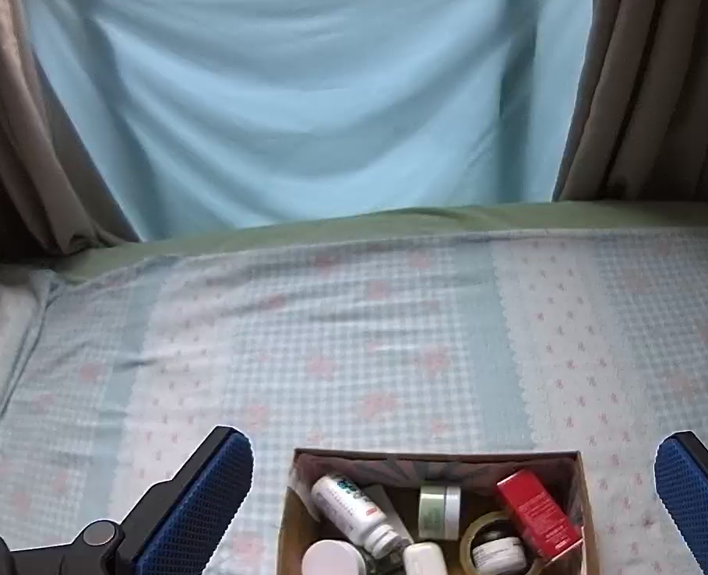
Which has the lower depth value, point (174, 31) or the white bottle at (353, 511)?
white bottle at (353, 511)
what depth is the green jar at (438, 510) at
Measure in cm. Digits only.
47.3
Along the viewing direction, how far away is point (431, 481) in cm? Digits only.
51.6
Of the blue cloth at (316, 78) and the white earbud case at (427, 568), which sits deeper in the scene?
blue cloth
